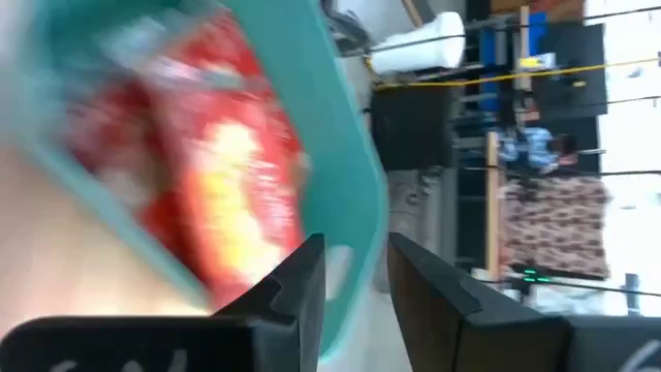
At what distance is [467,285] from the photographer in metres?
0.069

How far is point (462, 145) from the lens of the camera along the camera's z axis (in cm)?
239.7

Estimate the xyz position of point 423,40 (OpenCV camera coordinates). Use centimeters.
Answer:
(64.8, -99.1, 223.7)

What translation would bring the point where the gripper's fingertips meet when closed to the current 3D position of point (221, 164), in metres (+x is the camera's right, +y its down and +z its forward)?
(-0.078, -0.033, 0.102)

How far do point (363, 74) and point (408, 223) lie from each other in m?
1.199

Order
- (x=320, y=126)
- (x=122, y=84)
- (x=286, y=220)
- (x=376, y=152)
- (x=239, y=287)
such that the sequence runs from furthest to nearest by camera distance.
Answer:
1. (x=376, y=152)
2. (x=320, y=126)
3. (x=286, y=220)
4. (x=239, y=287)
5. (x=122, y=84)

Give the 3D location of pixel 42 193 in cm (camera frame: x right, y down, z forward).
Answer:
(-17.3, 0.3, 20.1)

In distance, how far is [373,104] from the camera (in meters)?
2.297

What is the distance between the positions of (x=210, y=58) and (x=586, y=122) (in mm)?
2933

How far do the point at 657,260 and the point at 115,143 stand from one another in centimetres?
319.4

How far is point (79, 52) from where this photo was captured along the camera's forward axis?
0.655 feet

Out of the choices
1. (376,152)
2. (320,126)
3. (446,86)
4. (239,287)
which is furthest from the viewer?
(376,152)

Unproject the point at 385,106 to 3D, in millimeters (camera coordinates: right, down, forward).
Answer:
(394, -551, 2265)

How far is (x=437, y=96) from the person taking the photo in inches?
83.17

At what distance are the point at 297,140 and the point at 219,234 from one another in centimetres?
13.8

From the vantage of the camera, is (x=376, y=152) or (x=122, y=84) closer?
(x=122, y=84)

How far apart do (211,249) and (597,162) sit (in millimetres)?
3039

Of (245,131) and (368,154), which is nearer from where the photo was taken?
(245,131)

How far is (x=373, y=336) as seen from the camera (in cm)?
245.6

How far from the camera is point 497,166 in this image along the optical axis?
7.334 ft

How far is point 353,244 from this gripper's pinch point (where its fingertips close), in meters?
0.223

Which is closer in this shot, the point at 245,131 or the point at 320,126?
the point at 245,131

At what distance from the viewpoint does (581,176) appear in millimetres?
2441

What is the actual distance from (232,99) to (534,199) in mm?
2764

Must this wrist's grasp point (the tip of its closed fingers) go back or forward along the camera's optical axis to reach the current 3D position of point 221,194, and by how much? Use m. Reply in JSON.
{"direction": "forward", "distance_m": 0.103}

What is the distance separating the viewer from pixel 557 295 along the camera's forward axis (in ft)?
7.639

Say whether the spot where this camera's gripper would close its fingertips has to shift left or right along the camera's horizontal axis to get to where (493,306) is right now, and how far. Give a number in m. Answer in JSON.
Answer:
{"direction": "right", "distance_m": 0.020}
